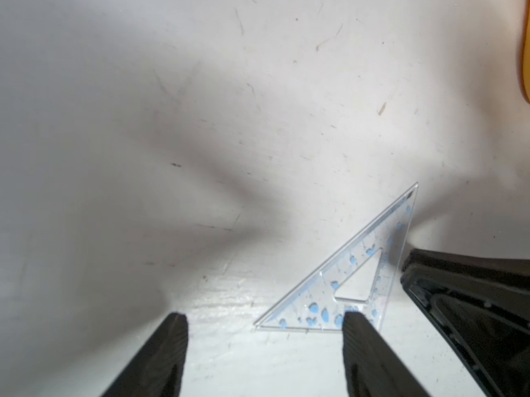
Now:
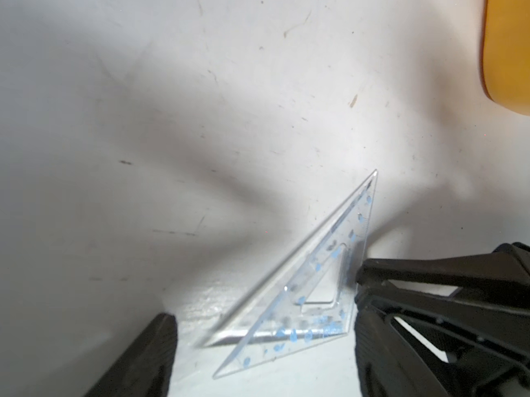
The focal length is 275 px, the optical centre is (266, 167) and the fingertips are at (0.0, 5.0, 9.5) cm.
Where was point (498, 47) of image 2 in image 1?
out of view
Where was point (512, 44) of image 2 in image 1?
out of view
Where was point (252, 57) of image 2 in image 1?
[286, 70]
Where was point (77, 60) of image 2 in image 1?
[140, 78]
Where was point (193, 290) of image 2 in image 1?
[228, 280]
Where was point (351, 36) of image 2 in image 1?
[381, 46]
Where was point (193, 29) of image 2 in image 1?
[235, 47]
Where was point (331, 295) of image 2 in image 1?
[366, 295]
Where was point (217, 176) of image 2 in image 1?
[251, 178]
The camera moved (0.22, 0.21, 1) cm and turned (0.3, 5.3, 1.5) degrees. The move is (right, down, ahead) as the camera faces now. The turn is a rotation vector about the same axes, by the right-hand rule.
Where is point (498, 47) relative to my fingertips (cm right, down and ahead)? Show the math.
Same point in image 1: out of view, so can't triangulate
Depth by eye: about 21.1 cm
Right of the camera: about 17.9 cm
Down from the camera: about -8.7 cm
From the fingertips = (right, down, depth) - fingertips = (17.9, -8.7, 21.1) - (0.0, 5.0, 9.5) = (17.9, -13.7, 11.6) cm
Between the fingers? no
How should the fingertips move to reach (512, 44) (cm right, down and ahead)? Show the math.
Same point in image 1: out of view, so can't triangulate
Depth by eye: about 20.3 cm
Right of the camera: about 18.3 cm
Down from the camera: about -8.5 cm
From the fingertips = (right, down, depth) - fingertips = (18.3, -8.5, 20.3) - (0.0, 5.0, 9.5) = (18.3, -13.5, 10.8) cm
Between the fingers? no
